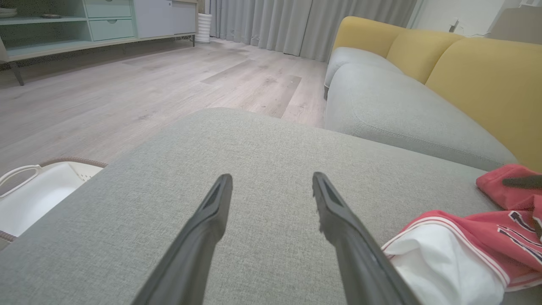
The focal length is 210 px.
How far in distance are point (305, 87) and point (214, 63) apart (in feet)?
3.17

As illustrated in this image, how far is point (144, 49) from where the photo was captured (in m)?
2.16

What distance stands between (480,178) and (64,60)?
248.5 centimetres

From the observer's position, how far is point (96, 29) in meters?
1.44

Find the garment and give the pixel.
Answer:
(457,253)

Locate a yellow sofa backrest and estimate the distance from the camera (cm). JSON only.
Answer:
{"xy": [478, 71], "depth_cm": 93.4}

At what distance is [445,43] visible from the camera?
1303 mm

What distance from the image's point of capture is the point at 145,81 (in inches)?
57.07

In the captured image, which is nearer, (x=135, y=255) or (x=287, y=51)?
(x=135, y=255)

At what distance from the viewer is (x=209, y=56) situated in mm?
2366

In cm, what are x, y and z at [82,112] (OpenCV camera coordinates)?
(-94.8, -24.9, 100.3)

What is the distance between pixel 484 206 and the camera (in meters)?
0.29

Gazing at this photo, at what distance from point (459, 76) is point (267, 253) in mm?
1441

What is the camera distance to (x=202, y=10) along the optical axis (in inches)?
111.82

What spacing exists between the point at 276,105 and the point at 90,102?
1105 millimetres

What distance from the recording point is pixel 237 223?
0.696ft

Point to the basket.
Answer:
(37, 194)

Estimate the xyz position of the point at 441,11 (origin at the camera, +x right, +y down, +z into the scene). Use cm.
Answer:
(174.6, -155.0, 199.7)

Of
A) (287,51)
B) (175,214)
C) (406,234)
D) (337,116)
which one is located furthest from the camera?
(287,51)

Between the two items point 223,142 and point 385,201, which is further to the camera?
point 223,142
